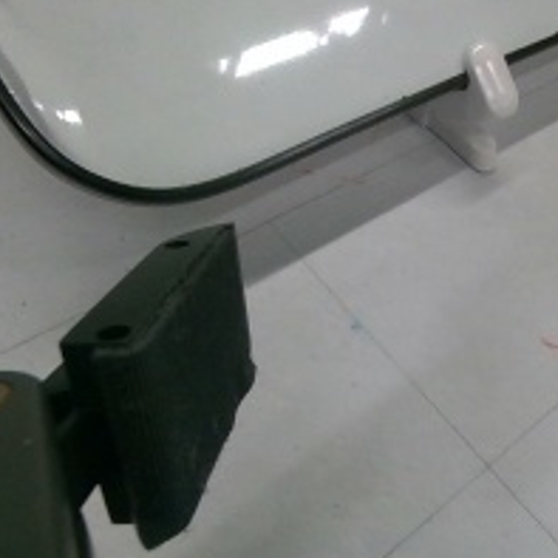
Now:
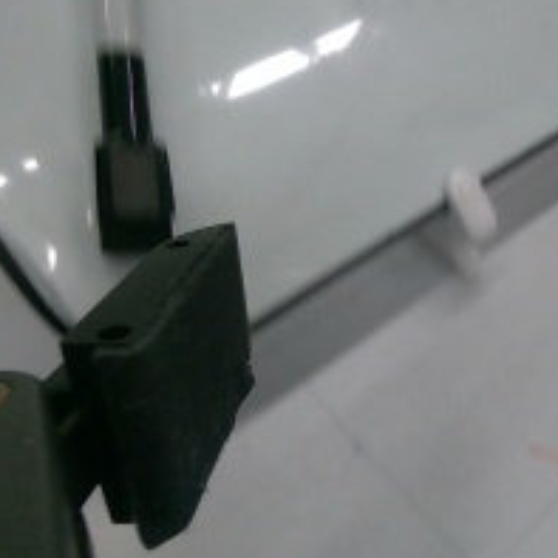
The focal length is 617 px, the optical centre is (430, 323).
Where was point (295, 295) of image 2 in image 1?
[299, 147]
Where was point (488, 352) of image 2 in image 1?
[501, 244]
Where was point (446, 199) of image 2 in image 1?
[467, 70]
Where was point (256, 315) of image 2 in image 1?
[254, 162]
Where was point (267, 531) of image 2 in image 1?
[254, 400]
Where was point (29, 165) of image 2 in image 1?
out of view
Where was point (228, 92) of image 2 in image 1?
out of view
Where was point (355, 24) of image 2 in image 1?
out of view
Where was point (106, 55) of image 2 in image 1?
out of view
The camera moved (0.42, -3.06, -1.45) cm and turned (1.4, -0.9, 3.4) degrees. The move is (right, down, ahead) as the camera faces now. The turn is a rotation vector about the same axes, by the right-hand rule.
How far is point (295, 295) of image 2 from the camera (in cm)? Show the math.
Match in image 1: (299, 147)
Lens distortion: small
Corrected for the turn = (299, 147) rotated by (-1.4, 0.9, -3.4) degrees = (300, 171)
Parallax in y = 171 - 295 = -124 px
Pixels from centre = 171 - 323 = -152 px
Depth = (focal length * move down - pixels from centre * move ahead) / parallax = (617 * (-3.06) - (-152) * (-1.45)) / (-124) = (-1888.02 - 220.4) / (-124) = -2108.42 / (-124) = 17.0 cm
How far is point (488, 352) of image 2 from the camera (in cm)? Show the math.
Match in image 1: (501, 244)
Lens distortion: small
Corrected for the turn = (501, 244) rotated by (-1.4, 0.9, -3.4) degrees = (506, 255)
Parallax in y = 255 - 352 = -97 px
Pixels from centre = 255 - 323 = -68 px
Depth = (focal length * move down - pixels from centre * move ahead) / parallax = (617 * (-3.06) - (-68) * (-1.45)) / (-97) = (-1888.02 - 98.6) / (-97) = -1986.62 / (-97) = 20.5 cm
